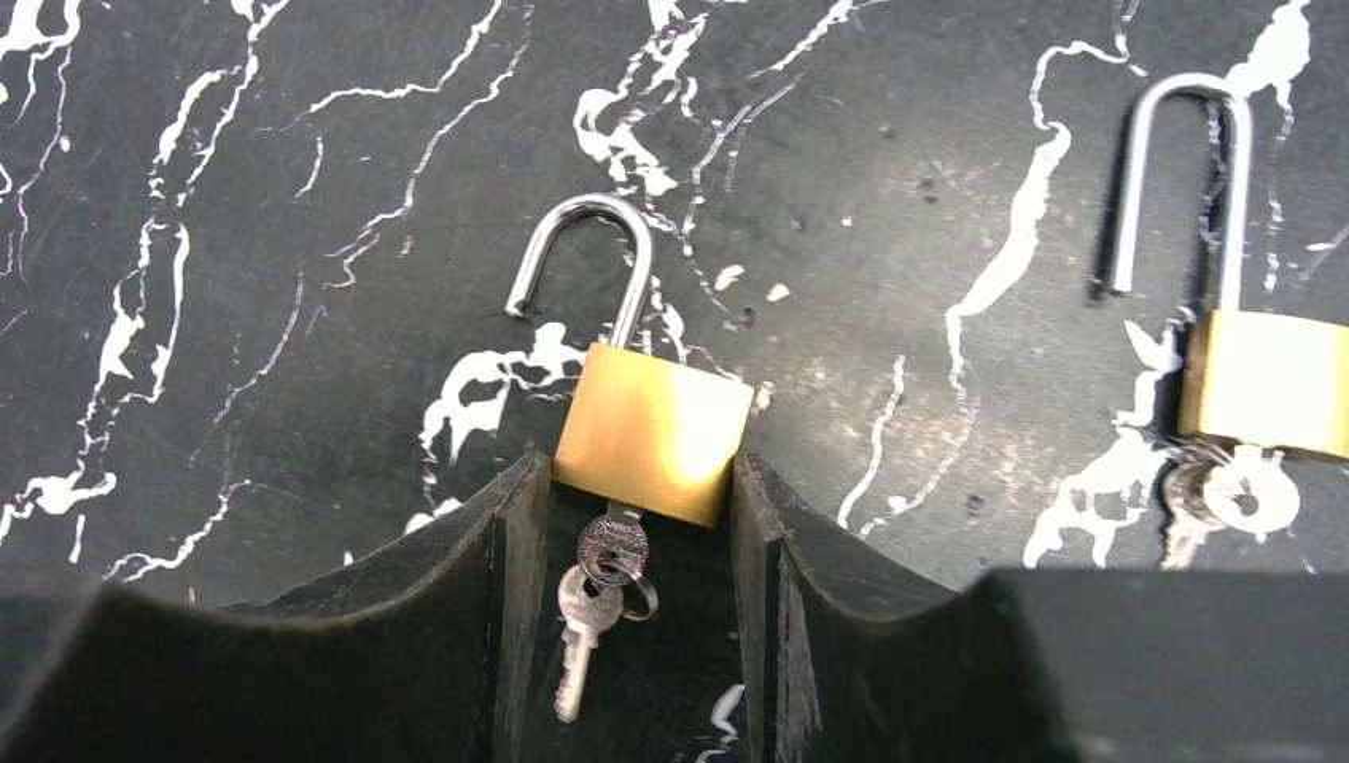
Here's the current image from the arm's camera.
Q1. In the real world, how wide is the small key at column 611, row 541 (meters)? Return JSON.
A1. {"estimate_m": 0.015}

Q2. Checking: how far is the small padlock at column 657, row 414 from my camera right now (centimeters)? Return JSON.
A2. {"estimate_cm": 14.3}

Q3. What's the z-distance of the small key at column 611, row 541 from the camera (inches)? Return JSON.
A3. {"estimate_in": 5.9}

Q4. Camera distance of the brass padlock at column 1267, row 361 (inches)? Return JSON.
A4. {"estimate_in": 5.3}

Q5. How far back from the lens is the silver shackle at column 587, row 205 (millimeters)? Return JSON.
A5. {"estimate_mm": 160}

